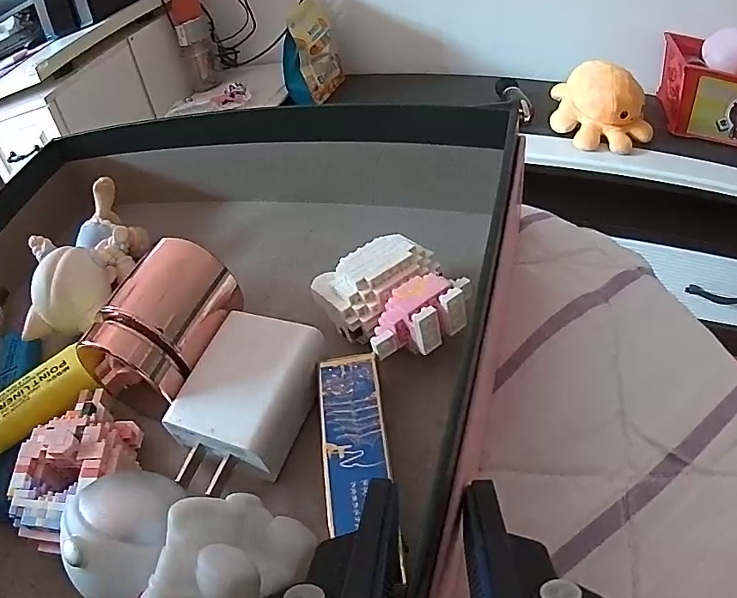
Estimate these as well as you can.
- depth of the white charger at pixel 248,392: 6.4 inches
- depth of the point at 311,238: 9.7 inches
- depth of the point at 691,215: 33.2 inches
- depth of the point at 550,449: 6.1 inches
- depth of the point at 115,51: 37.3 inches
- depth of the point at 45,464: 6.2 inches
- 3D distance between the white charger at pixel 248,392 and the point at 45,464: 3.3 inches
